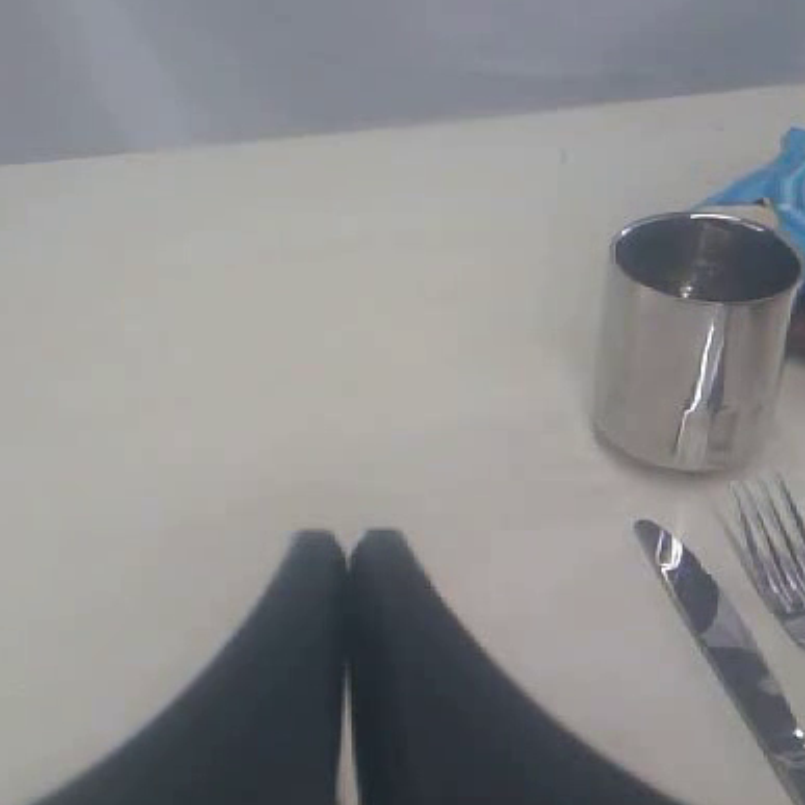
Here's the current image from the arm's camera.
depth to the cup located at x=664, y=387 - 14.4 inches
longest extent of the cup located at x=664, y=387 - 3.8 inches
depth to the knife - 13.1 inches
